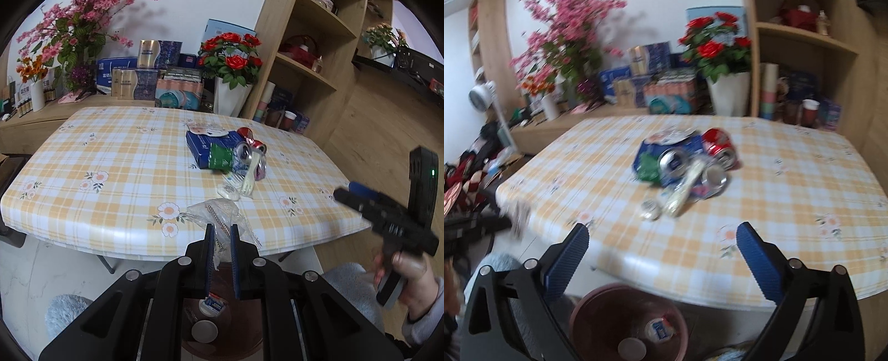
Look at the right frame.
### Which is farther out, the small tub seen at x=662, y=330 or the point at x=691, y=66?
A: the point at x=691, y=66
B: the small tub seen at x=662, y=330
A

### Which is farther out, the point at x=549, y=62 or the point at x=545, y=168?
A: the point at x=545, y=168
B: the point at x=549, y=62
B

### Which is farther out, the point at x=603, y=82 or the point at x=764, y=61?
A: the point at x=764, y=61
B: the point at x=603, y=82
B

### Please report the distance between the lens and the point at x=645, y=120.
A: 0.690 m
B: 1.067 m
A

